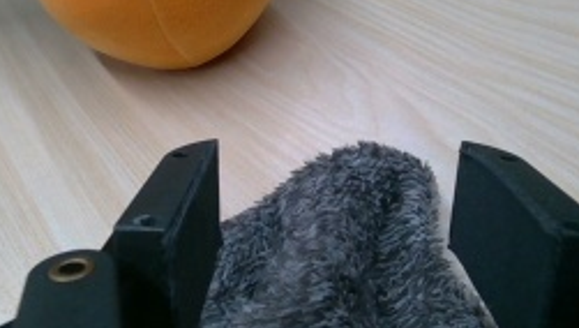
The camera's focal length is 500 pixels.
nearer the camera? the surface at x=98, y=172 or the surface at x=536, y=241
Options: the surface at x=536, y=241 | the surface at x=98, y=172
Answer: the surface at x=536, y=241
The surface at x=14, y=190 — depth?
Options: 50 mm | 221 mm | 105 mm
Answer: 221 mm
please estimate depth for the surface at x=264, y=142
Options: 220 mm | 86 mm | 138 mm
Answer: 220 mm
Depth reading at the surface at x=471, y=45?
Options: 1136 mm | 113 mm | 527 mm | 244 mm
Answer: 244 mm
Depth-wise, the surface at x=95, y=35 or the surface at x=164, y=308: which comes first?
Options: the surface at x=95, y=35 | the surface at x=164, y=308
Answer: the surface at x=164, y=308
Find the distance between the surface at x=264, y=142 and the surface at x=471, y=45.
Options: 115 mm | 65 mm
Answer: 115 mm
